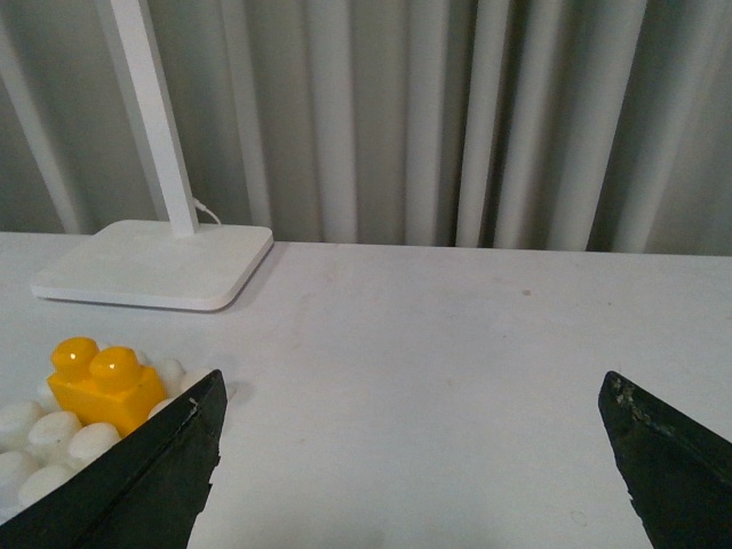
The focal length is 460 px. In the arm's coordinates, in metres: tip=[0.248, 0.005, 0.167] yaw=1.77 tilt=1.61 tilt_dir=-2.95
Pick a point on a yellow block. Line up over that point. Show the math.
Yellow block: pixel (105, 386)
Where the gripper would land: below the image
Offset right in the image ≈ -0.161 m
Offset up in the image ≈ 0.123 m
Image right, in the arm's axes = (cos(yaw), sin(yaw)) = (cos(1.77), sin(1.77)) = (-0.198, 0.980)
Image up, in the arm's axes = (-sin(yaw), cos(yaw)) = (-0.980, -0.198)
Move = offset right · image right + offset up · image up = -0.161 · (-0.198, 0.980) + 0.123 · (-0.980, -0.198) = (-0.089, -0.182) m
Goal = tip + move = (0.248, 0.005) + (-0.089, -0.182) = (0.159, -0.177) m
Distance to move = √((-0.089)² + (-0.182)²) = 0.203 m
Lined up to begin with (within 0.02 m)? 0.203 ≥ 0.02, so no
